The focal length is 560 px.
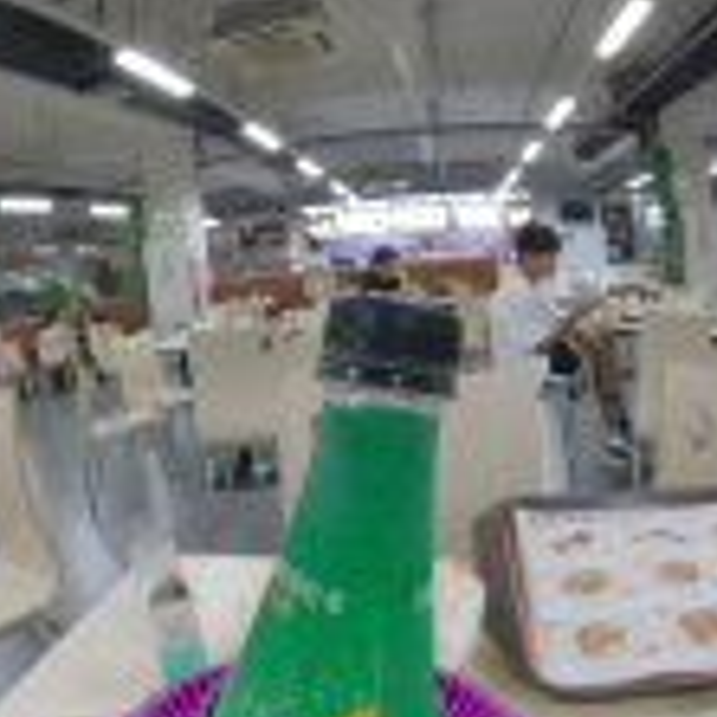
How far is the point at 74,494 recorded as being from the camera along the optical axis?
2.857m

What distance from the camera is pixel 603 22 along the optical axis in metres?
4.186

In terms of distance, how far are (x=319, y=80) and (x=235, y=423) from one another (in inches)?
206.75

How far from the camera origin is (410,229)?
23.747 feet

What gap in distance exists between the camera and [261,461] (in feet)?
9.980

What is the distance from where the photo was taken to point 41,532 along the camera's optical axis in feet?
3.261

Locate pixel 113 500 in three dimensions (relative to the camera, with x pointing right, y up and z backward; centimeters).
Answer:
(-131.2, -72.6, -274.5)

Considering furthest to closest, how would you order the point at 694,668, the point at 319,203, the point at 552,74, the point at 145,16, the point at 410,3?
the point at 319,203 → the point at 552,74 → the point at 410,3 → the point at 145,16 → the point at 694,668

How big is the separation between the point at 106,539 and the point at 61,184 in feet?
19.614

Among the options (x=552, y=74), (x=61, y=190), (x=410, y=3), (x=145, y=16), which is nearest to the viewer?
(x=145, y=16)

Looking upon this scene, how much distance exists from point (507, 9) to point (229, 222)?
4.761 meters

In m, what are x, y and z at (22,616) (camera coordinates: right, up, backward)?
(-0.692, -0.504, -0.917)

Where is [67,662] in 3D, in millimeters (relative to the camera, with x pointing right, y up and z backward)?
(-225, -226, -345)

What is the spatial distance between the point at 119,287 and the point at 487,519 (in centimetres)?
774.9

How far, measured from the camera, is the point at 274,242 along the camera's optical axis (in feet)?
24.183

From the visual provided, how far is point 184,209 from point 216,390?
553.8cm

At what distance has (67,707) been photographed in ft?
0.960

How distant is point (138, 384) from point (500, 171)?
6.326 m

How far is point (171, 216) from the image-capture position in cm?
675.1

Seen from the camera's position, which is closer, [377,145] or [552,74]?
[552,74]

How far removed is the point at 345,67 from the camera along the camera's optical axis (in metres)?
5.589

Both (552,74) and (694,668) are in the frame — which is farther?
(552,74)

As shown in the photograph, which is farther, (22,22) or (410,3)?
(410,3)
